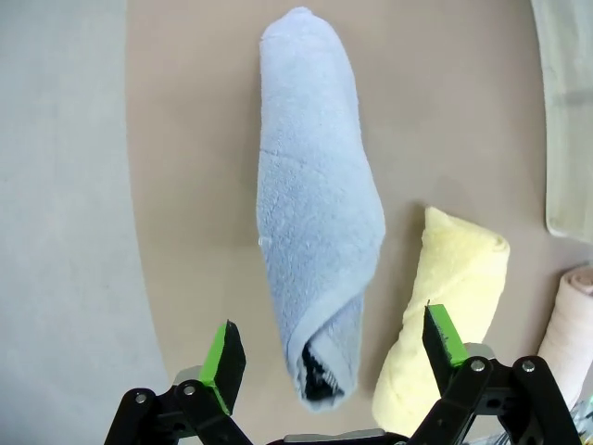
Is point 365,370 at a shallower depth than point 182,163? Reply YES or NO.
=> NO.
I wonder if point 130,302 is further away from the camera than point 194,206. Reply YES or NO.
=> YES.
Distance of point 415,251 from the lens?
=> ~30.6 cm.
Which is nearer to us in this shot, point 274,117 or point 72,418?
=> Point 274,117.
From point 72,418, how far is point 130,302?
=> ~115.2 cm.
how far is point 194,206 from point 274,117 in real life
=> ~14.1 cm.
